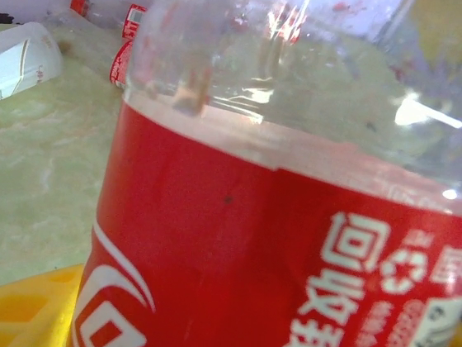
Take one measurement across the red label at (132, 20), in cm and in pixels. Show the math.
True size ≈ 4.9 cm
Endpoints: (125, 38), (139, 6)
Apparent size = √((139 - 125)² + (38 - 6)²) = 35 px
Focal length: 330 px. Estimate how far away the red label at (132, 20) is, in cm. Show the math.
Distance from the camera = focal length · true size / apparent size = 330 · 4.9 / 35 = 46.2 cm
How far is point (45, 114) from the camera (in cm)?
39.9
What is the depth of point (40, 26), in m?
0.382
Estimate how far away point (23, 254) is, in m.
0.312
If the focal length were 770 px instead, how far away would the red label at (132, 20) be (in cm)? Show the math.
Distance from the camera = focal length · true size / apparent size = 770 · 4.9 / 35 = 107.8 cm
